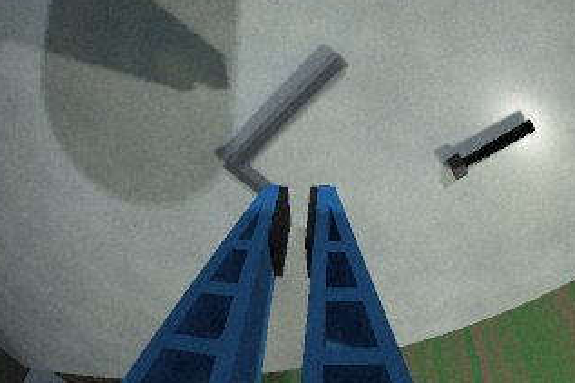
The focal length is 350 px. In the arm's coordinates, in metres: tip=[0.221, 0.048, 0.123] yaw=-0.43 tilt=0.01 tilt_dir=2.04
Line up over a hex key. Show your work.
Hex key: at (282, 118)
Spot straight below the gripper: (313, 127)
Offset right in the picture ≈ -0.012 m
Offset up in the picture ≈ 0.007 m
Picture right, in the arm's axes = (cos(yaw), sin(yaw)) = (cos(-0.43), sin(-0.43)) = (0.909, -0.417)
Picture up, in the arm's axes = (-sin(yaw), cos(yaw)) = (0.417, 0.909)
Move = offset right * picture right + offset up * picture up = -0.012 * (0.909, -0.417) + 0.007 * (0.417, 0.909) = (-0.008, 0.011) m
Goal = tip + move = (0.221, 0.048) + (-0.008, 0.011) = (0.213, 0.059) m
Distance to move = sqrt((-0.008)^2 + 0.011^2) = 0.014 m
Lined up before moving (within 0.02 m)? 0.014 < 0.02, so yes
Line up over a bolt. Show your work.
Bolt: at (488, 149)
Spot straight below the gripper: (313, 127)
Offset right in the picture ≈ 0.071 m
Offset up in the picture ≈ -0.006 m
Picture right, in the arm's axes = (cos(yaw), sin(yaw)) = (cos(-0.43), sin(-0.43)) = (0.909, -0.417)
Picture up, in the arm's axes = (-sin(yaw), cos(yaw)) = (0.417, 0.909)
Move = offset right * picture right + offset up * picture up = 0.071 * (0.909, -0.417) + (-0.006) * (0.417, 0.909) = (0.062, -0.035) m
Goal = tip + move = (0.221, 0.048) + (0.062, -0.035) = (0.283, 0.013) m
Distance to move = sqrt(0.062^2 + (-0.035)^2) = 0.071 m
Lined up before moving (within 0.02 m)? 0.071 >= 0.02, so no
